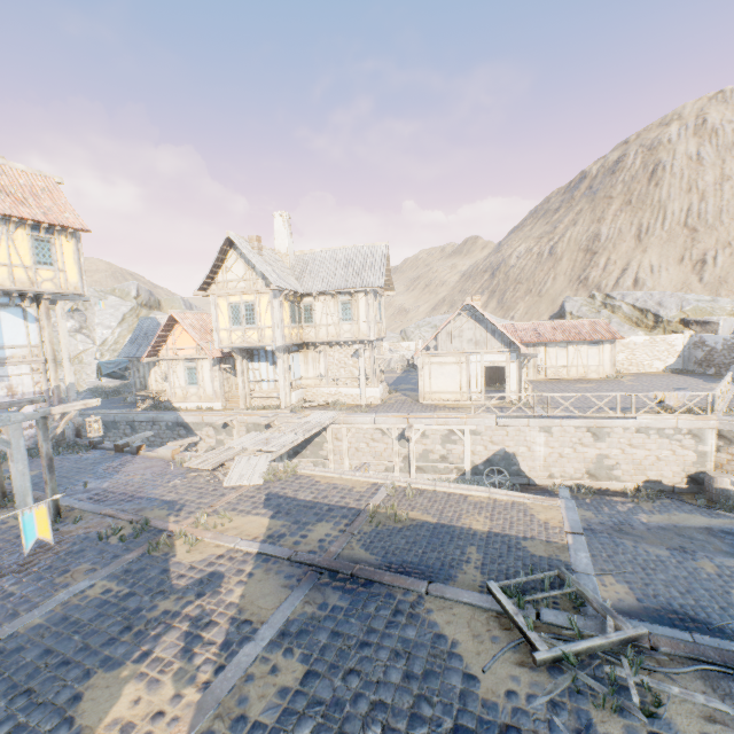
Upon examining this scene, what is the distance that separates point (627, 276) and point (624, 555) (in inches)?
2116

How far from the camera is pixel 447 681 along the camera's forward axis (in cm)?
480

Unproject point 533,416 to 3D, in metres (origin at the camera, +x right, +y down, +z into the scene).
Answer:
(8.04, 2.40, 17.69)

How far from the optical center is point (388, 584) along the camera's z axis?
6.65m

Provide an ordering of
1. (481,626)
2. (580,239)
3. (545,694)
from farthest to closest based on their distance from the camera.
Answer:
(580,239) > (481,626) > (545,694)

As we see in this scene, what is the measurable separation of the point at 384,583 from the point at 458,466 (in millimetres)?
12736

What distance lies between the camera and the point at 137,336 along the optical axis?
92.9ft

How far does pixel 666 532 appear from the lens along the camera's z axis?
13406mm

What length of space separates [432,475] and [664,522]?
30.7ft

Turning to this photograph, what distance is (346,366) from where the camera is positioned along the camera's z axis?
23.2 meters

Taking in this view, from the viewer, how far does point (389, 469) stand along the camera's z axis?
1947 centimetres

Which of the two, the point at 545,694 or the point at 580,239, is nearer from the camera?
the point at 545,694

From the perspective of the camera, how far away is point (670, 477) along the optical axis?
1650 cm

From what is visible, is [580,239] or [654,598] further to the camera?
[580,239]

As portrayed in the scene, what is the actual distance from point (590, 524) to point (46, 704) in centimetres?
1596

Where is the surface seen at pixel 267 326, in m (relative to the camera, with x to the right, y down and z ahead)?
(-5.44, -2.23, 20.12)

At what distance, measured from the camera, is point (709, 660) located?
15.9 feet

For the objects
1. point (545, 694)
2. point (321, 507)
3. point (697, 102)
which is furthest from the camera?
point (697, 102)

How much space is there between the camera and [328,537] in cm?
830

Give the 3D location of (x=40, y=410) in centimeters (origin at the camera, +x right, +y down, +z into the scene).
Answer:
(-835, 110, 939)

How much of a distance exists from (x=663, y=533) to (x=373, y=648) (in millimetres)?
13486

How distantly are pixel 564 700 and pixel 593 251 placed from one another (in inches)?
2887

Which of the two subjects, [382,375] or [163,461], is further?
[382,375]
